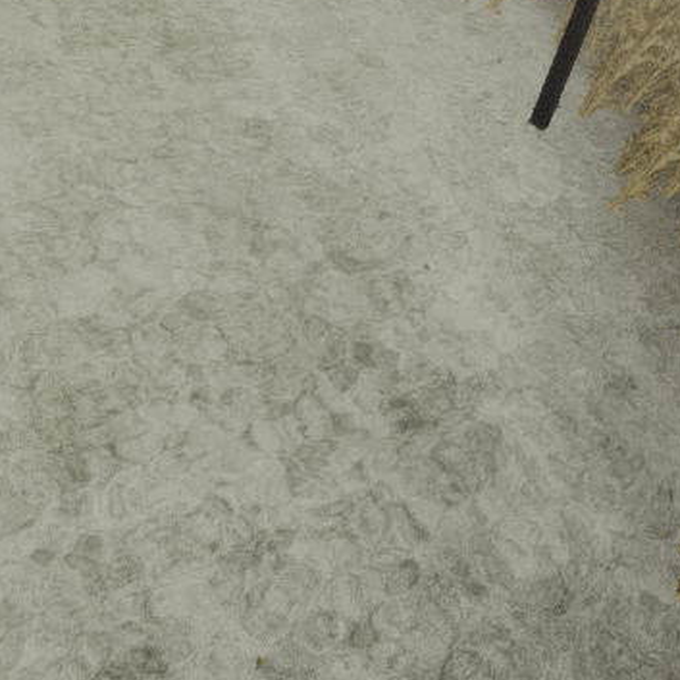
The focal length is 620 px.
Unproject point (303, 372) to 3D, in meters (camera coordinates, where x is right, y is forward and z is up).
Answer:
(-0.31, 5.34, -0.27)

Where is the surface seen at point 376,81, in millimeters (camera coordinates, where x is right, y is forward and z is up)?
(491, 7976, 3429)

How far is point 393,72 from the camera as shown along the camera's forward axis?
8.22 meters

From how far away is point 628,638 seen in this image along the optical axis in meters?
4.94

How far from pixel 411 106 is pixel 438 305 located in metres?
3.19

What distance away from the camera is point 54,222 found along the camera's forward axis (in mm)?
5398

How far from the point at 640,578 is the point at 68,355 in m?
5.01

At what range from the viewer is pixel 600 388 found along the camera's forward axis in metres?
6.26

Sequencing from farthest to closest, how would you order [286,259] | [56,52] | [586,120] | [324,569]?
[586,120]
[56,52]
[286,259]
[324,569]

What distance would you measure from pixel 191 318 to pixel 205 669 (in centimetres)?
263

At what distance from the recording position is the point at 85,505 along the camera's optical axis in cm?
429

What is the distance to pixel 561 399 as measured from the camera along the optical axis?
6026 mm

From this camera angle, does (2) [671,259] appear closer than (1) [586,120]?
Yes

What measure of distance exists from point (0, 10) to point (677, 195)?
890cm

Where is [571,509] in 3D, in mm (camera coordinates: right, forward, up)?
(2013, 5397, -1456)

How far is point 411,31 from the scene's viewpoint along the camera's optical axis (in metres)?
8.92

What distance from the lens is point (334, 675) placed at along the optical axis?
165 inches

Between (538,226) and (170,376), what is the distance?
477 cm

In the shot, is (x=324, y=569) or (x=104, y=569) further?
(x=324, y=569)

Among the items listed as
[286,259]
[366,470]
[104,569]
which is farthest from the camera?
[286,259]

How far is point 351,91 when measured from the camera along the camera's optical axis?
7.71 metres

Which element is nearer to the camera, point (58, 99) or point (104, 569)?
point (104, 569)

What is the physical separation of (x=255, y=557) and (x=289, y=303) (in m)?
2.26
